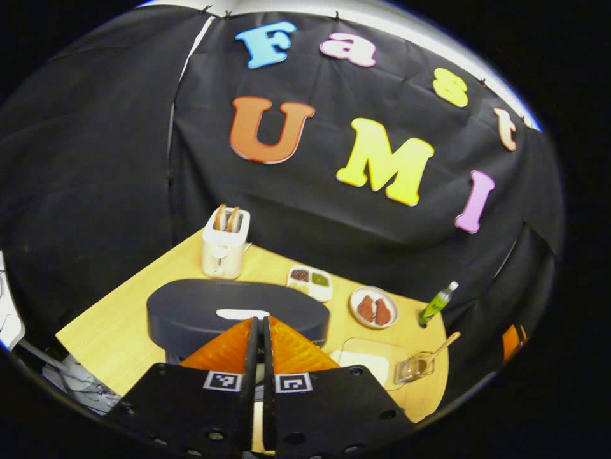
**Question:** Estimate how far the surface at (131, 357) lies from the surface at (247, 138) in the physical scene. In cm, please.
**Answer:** The estimated distance from the surface at (131, 357) to the surface at (247, 138) is 91.6 cm.

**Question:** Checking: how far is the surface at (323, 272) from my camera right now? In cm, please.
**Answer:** The distance between the camera and the surface at (323, 272) comes out to 71.5 cm.

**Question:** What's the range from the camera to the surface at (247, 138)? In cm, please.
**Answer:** The distance between the camera and the surface at (247, 138) comes out to 73.5 cm.

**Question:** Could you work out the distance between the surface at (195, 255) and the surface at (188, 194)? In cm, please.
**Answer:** As the crow flies, the surface at (195, 255) to the surface at (188, 194) is 44.7 cm.

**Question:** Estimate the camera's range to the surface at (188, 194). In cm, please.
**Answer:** The depth of the surface at (188, 194) is 86.7 cm.

